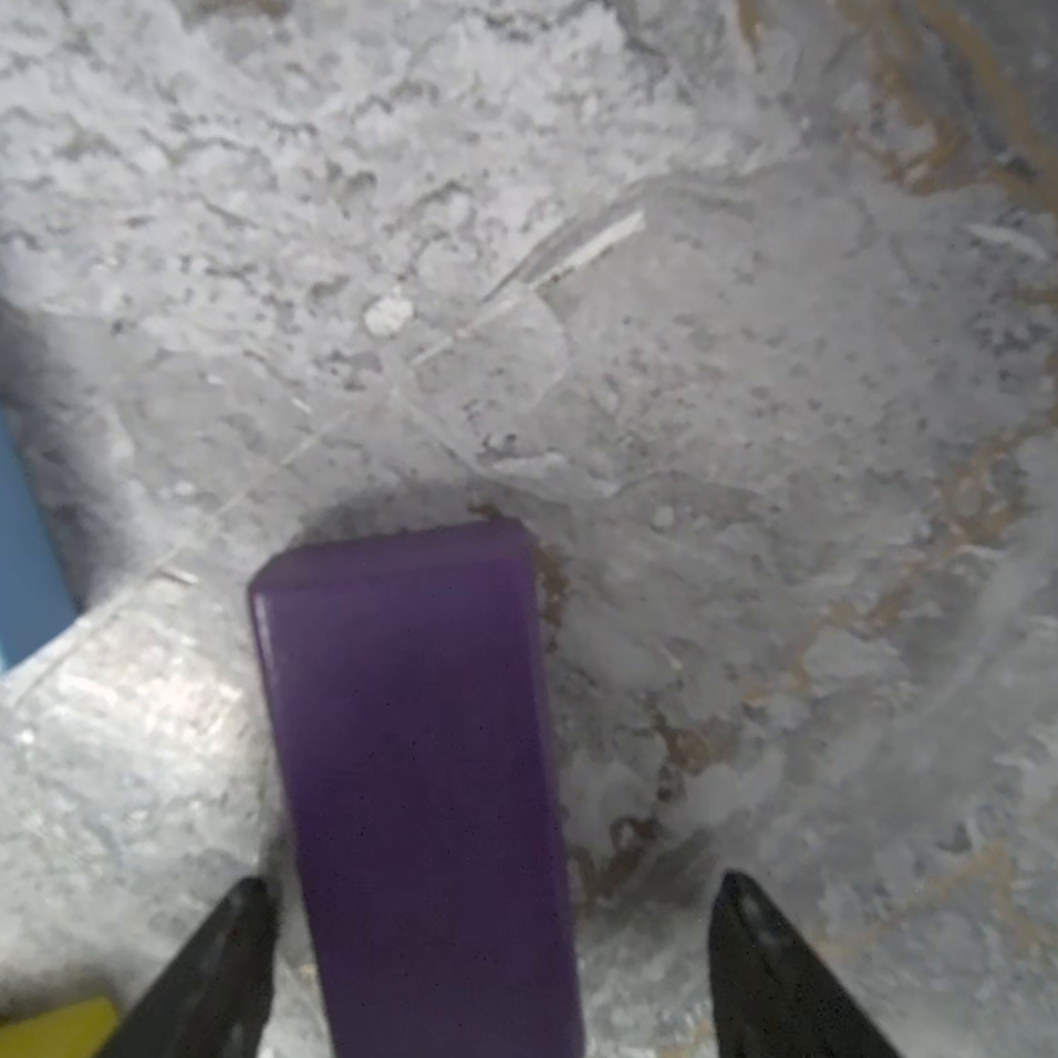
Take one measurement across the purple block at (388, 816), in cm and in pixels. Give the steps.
Actual span ≈ 2.8 cm
Edge pixels: (293, 830), (555, 793)
Span in pixels = sqrt((555 - 293)^2 + (830 - 793)^2) = 265 px
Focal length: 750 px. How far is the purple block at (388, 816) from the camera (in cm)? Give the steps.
Distance = focal length * actual span / span in pixels = 750 * 2.8 / 265 = 7.9 cm
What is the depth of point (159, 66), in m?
0.08
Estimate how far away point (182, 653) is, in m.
0.09
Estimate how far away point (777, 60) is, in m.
0.08
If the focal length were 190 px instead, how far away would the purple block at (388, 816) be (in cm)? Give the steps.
Distance = focal length * actual span / span in pixels = 190 * 2.8 / 265 = 2.0 cm
